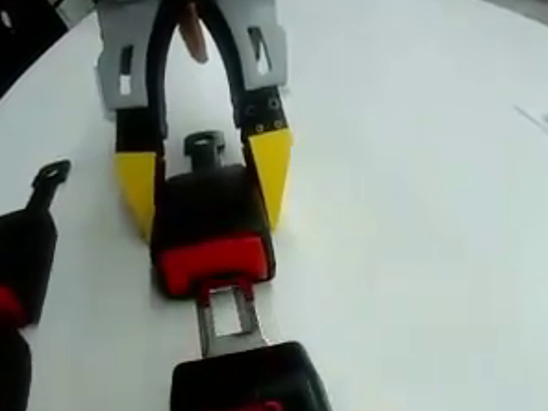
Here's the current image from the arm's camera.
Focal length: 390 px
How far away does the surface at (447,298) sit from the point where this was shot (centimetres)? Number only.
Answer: 16.1
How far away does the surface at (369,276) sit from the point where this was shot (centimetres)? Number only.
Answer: 17.4
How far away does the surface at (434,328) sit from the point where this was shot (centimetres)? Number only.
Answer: 14.9
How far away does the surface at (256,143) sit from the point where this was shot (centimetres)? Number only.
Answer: 18.8
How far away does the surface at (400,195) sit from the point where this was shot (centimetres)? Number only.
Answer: 22.3
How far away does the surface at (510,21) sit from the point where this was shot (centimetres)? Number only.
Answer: 68.0
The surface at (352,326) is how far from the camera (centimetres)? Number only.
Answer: 15.3
